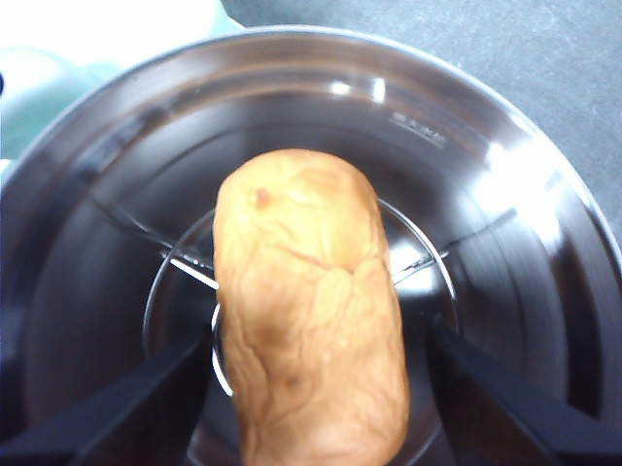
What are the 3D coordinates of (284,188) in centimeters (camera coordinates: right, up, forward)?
(-0.9, 1.1, 10.8)

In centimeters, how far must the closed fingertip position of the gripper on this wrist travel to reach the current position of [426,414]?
4.2

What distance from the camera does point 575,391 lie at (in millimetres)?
99

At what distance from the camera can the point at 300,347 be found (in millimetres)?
99

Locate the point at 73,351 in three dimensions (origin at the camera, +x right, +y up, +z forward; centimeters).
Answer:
(-6.8, -3.3, 12.1)

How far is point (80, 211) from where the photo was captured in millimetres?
113

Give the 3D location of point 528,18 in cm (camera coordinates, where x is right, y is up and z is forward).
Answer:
(12.0, 12.3, 25.3)

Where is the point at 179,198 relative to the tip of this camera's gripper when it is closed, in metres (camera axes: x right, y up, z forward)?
(-0.042, 0.039, 0.006)

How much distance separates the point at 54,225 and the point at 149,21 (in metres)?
0.092

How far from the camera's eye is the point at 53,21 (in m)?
0.163

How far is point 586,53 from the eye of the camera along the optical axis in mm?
248

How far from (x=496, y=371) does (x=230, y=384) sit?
60 mm

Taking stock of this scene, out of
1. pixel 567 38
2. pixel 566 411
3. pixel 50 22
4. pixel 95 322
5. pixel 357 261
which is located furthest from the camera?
pixel 567 38

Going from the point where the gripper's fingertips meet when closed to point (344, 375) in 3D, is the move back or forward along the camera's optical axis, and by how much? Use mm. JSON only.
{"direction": "back", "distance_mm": 24}

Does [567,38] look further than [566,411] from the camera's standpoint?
Yes

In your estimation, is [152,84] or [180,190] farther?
[180,190]

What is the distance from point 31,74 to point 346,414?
0.129 meters

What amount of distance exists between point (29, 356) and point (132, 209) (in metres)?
0.045

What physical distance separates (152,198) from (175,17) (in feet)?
0.260

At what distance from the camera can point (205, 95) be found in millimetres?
111

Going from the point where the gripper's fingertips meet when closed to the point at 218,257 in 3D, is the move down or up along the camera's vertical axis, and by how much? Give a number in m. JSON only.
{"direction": "up", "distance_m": 0.023}

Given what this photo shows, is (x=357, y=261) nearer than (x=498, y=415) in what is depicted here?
No

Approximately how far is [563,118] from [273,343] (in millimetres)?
223

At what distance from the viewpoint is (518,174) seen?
0.104m

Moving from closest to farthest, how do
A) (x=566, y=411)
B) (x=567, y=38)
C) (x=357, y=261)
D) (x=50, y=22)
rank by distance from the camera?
(x=566, y=411) < (x=357, y=261) < (x=50, y=22) < (x=567, y=38)

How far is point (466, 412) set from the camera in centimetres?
9.6

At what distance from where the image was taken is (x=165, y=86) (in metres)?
0.107
